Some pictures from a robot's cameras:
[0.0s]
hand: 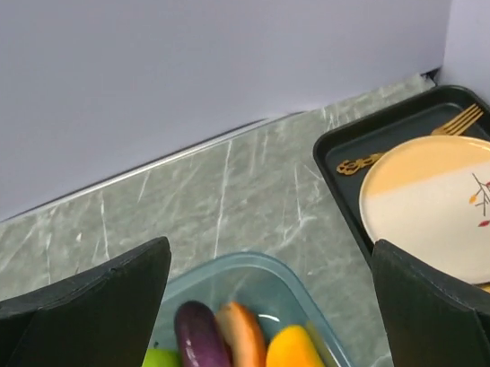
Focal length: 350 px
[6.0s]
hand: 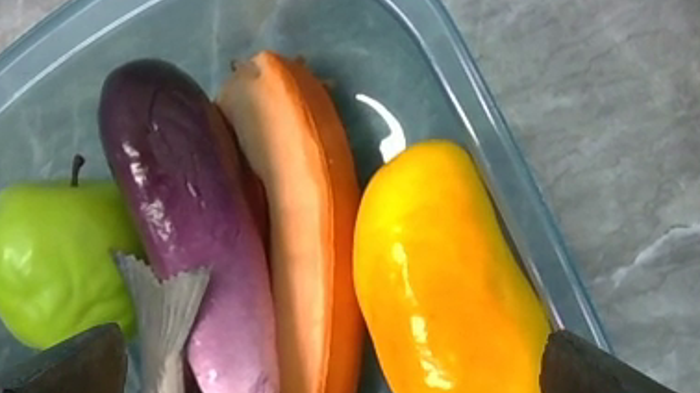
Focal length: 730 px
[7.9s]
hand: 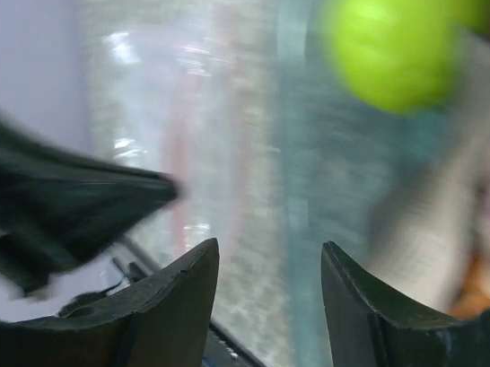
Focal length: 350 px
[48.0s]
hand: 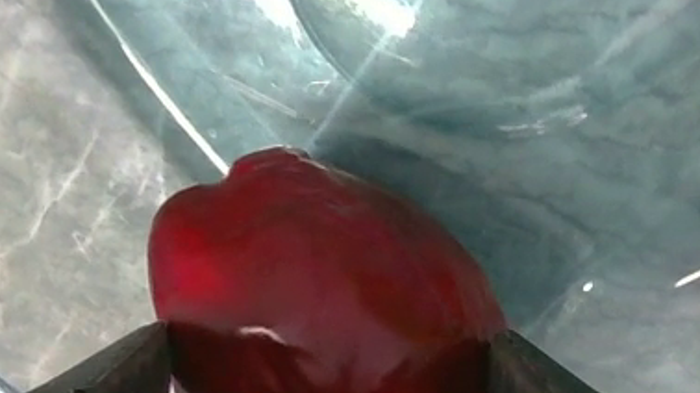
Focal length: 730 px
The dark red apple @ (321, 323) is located 1.5 cm from the end effector's fingertips.
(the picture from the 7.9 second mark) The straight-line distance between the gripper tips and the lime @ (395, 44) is 10.2 cm.
